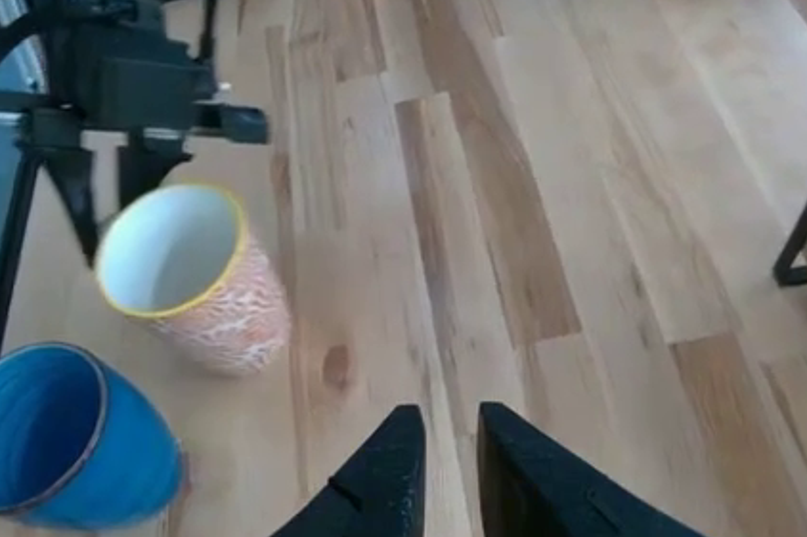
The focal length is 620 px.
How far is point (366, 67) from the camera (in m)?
0.519
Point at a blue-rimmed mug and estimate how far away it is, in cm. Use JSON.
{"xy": [60, 446], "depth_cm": 35.3}
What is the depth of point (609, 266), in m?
0.391
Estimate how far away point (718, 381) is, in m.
0.345
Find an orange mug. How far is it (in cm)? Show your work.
Location: (186, 276)
Endpoints: (119, 216), (290, 326)
Size in pixels = √((290 − 119)² + (326 − 216)²) = 203 px
Physical size ≈ 11.8 cm
Distance = focal length × physical size / size in pixels = 620 × 11.8 / 203 = 36.0 cm
